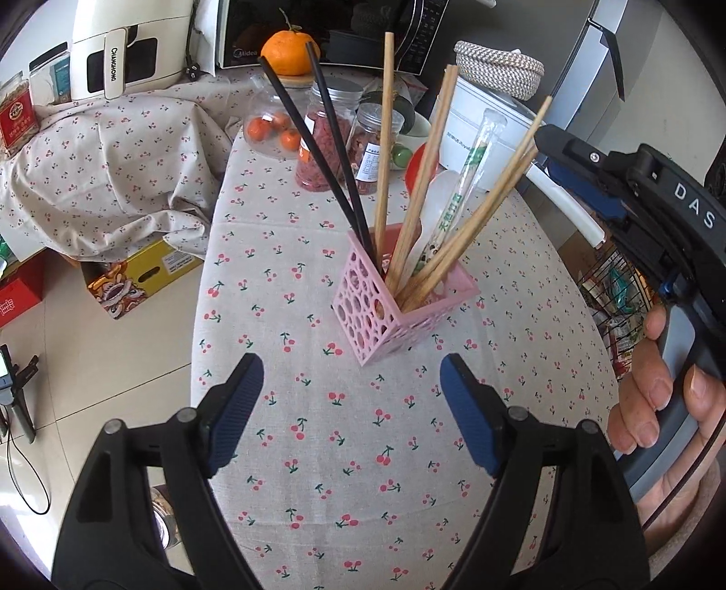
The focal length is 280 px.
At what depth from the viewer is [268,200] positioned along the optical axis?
1.077 ft

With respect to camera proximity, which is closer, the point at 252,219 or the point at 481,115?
the point at 252,219

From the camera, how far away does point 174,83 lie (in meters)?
0.32

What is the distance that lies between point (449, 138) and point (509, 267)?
24.4 centimetres

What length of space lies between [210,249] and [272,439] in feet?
0.66

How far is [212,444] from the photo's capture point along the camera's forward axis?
0.205 feet

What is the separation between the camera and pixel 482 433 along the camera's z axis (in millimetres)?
71

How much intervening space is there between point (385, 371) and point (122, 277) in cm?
52.7

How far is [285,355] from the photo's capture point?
0.23 m

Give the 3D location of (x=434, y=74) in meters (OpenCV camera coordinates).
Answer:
(0.243, -0.611, 0.613)

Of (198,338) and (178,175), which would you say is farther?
(178,175)

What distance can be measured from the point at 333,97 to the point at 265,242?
0.17 metres

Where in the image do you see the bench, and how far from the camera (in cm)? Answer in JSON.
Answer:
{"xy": [318, 454], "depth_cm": 19.2}

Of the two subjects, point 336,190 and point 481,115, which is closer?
point 336,190

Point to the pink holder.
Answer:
(399,309)

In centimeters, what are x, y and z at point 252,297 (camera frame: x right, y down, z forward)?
(-9.4, 1.1, 25.5)

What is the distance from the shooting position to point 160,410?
413 mm

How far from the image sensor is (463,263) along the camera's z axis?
35.4 cm

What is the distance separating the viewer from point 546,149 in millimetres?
106
